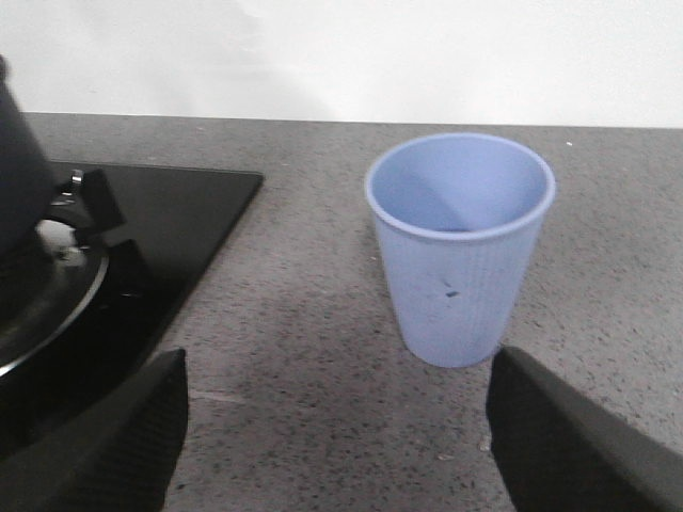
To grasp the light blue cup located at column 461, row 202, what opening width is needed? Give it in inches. 2.8 in.
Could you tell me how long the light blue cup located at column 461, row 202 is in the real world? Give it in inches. 4.5 in.
